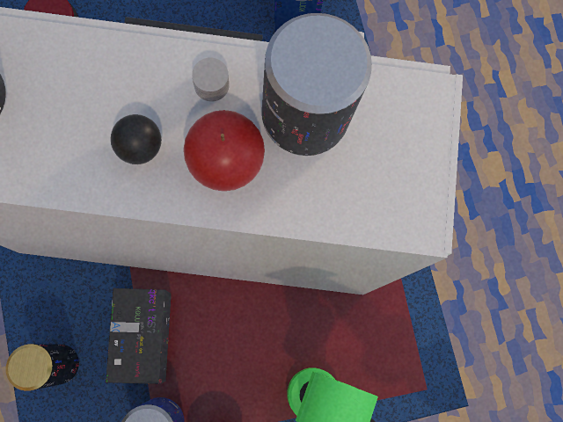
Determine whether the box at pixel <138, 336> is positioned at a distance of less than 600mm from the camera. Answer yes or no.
No
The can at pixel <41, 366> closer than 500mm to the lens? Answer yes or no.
No
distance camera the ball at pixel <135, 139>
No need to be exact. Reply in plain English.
Measured from the camera, the ball at pixel <135, 139> is 505mm away.
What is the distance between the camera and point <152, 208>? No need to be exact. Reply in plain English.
The camera's distance to point <152, 208> comes out to 534mm.
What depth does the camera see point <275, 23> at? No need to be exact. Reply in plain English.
The z-distance from the camera to point <275, 23> is 974mm.
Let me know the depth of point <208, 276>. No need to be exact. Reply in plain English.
Point <208, 276> lies at roughly 926mm from the camera.
